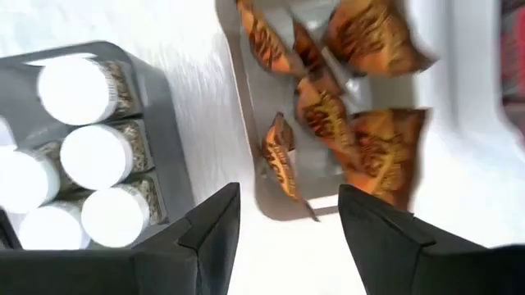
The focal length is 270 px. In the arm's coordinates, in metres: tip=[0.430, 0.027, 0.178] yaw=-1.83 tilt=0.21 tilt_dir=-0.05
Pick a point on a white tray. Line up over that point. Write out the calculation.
White tray: at (239, 106)
Where the gripper would land: (283, 140)
Error right in the image: about -0.047 m
Error up in the image: about 0.035 m
Image right, in the arm's axes = (cos(yaw), sin(yaw)) = (cos(-1.83), sin(-1.83)) = (-0.256, -0.967)
Image up, in the arm's axes = (-sin(yaw), cos(yaw)) = (0.967, -0.256)
Move = error right * image right + error up * image up = -0.047 * (-0.256, -0.967) + 0.035 * (0.967, -0.256) = (0.046, 0.036) m
New position = tip + move = (0.430, 0.027) + (0.046, 0.036) = (0.476, 0.063) m
Distance to move = sqrt(0.046^2 + 0.036^2) = 0.058 m
Lined up before the move (within 0.02 m)? 0.058 >= 0.02, so no
